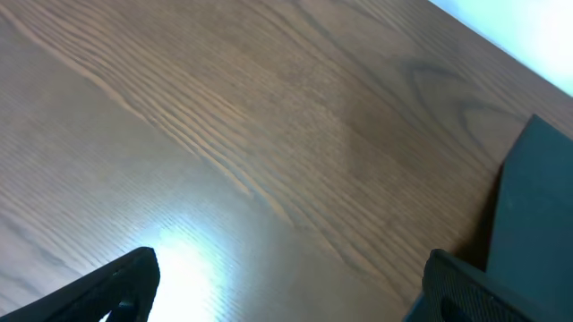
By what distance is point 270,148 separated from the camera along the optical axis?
1.195ft

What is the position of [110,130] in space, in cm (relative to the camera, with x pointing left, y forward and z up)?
(22.2, 35.9, 3.9)

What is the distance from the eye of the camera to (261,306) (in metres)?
0.35

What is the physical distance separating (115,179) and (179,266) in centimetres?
13.2

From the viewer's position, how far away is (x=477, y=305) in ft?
0.23

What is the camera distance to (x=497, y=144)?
1.236ft

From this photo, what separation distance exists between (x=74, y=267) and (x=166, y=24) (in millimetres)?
321

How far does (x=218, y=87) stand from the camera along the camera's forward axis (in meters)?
0.37

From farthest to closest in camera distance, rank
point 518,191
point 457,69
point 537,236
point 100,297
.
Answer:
point 457,69, point 518,191, point 537,236, point 100,297

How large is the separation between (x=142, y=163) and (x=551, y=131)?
0.53 metres

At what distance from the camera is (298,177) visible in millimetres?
362

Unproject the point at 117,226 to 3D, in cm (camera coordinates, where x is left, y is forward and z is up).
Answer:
(20.7, 34.8, -7.9)

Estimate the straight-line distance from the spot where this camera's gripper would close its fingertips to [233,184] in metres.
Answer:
0.27

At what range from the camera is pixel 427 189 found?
0.37m

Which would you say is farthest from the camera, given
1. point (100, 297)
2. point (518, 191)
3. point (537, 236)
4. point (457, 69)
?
point (457, 69)

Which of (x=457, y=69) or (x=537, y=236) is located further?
(x=457, y=69)

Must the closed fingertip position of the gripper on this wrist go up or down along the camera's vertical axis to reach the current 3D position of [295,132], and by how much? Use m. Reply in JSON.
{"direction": "up", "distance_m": 0.070}

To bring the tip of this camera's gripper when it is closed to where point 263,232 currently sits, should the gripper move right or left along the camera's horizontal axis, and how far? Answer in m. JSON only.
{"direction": "left", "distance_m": 0.030}

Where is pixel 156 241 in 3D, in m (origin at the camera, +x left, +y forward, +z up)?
(0.160, 0.348, -0.097)

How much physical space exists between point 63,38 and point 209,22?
7.38 inches

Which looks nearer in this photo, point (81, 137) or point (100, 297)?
point (100, 297)

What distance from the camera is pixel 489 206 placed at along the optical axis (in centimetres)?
36.8

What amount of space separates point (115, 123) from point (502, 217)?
0.47 metres

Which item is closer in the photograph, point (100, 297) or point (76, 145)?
point (100, 297)

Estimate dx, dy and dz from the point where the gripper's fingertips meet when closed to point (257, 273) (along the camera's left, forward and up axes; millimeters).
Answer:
(37, 254, -101)

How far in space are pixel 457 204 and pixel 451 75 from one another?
17.0 cm

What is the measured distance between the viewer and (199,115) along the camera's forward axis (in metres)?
0.36
